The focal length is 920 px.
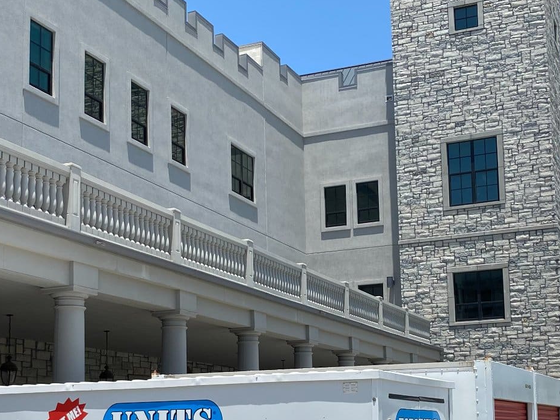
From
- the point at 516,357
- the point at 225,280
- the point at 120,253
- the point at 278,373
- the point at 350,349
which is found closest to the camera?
the point at 278,373

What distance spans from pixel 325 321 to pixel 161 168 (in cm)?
608

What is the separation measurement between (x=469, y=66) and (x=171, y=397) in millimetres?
26505

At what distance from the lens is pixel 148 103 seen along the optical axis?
2491 cm

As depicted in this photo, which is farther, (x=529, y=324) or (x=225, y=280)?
(x=529, y=324)

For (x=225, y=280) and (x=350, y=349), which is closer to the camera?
(x=225, y=280)

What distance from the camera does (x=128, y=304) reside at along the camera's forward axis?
16.2 metres

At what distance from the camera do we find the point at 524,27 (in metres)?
33.8

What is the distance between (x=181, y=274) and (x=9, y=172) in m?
4.61

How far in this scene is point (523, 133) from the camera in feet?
109

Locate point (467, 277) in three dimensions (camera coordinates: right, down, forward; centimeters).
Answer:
(694, 248, 3357)

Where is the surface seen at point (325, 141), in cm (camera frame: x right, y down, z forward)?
(180, -263, 3588)

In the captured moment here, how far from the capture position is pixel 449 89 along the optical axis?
114ft

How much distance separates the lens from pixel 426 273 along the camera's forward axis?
34.0 m

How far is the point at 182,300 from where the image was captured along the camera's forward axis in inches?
668

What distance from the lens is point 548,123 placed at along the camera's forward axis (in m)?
33.0

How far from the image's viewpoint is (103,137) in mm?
22758

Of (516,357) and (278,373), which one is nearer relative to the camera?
(278,373)

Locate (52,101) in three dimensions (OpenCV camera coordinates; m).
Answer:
(-5.03, -2.36, 21.08)

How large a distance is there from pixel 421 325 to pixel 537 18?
11932 mm

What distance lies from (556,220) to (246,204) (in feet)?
36.8

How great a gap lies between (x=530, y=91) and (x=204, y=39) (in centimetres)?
1252

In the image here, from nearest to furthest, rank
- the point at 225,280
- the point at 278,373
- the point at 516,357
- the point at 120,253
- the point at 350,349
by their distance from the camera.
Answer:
the point at 278,373, the point at 120,253, the point at 225,280, the point at 350,349, the point at 516,357
